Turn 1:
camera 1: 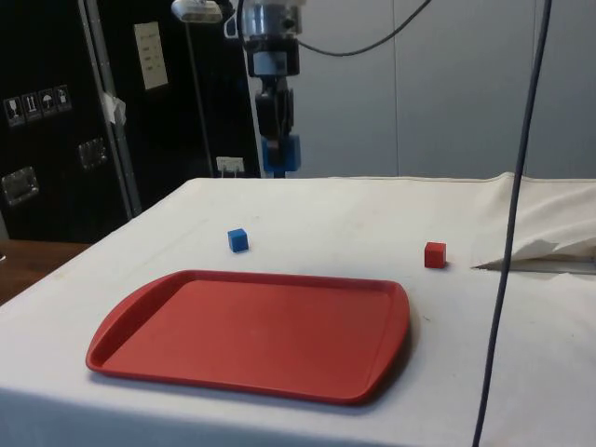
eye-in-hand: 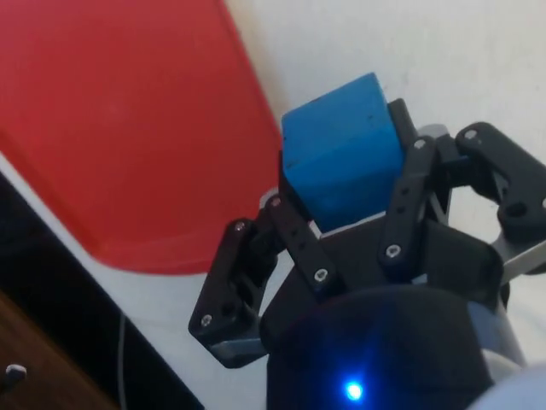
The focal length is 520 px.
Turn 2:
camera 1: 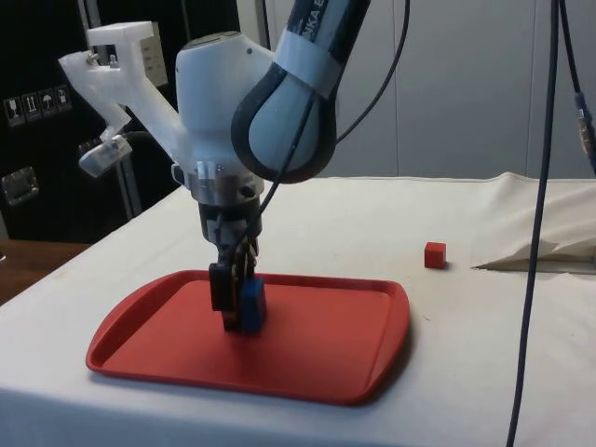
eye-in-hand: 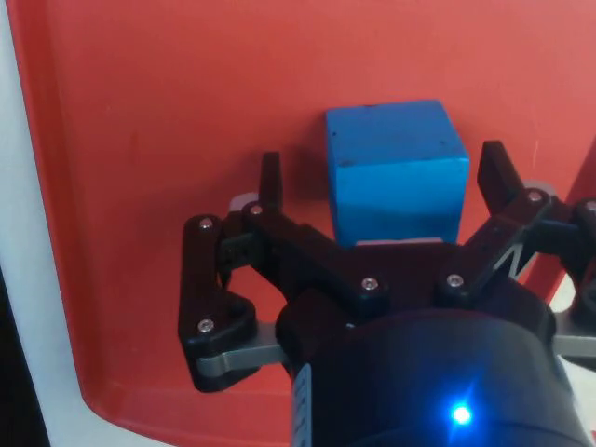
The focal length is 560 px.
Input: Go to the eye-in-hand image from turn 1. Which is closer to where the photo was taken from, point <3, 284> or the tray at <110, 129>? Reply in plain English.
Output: The tray at <110, 129> is nearer the lens.
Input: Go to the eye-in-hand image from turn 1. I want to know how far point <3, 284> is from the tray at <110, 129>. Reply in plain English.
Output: Roughly 0.536 metres.
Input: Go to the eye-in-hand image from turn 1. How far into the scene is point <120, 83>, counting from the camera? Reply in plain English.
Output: Around 0.438 metres.
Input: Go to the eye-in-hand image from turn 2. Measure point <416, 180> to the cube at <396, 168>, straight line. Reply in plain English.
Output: Roughly 0.009 metres in a straight line.
